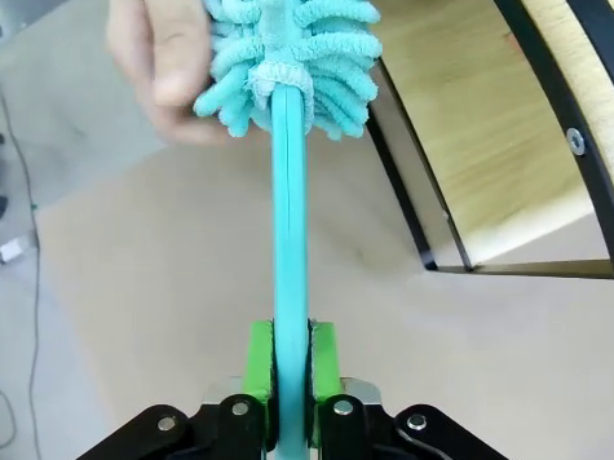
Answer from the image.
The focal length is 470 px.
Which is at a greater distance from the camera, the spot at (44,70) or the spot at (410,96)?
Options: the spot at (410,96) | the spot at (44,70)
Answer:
the spot at (44,70)
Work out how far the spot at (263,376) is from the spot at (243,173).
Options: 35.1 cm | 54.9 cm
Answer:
35.1 cm
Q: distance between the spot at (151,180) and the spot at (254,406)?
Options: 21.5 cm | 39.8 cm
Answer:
39.8 cm
